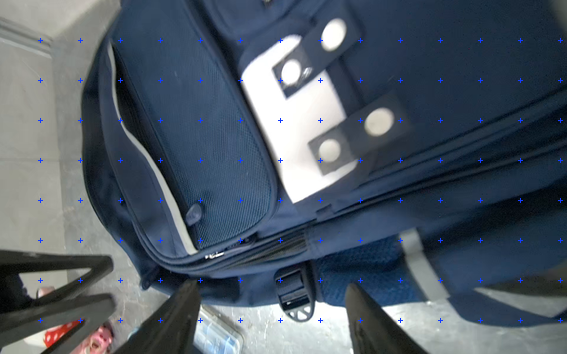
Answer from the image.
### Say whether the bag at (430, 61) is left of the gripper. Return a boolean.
false

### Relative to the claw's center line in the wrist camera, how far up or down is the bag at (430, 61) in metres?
up: 0.092

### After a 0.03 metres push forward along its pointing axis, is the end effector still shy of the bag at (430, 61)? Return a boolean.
true

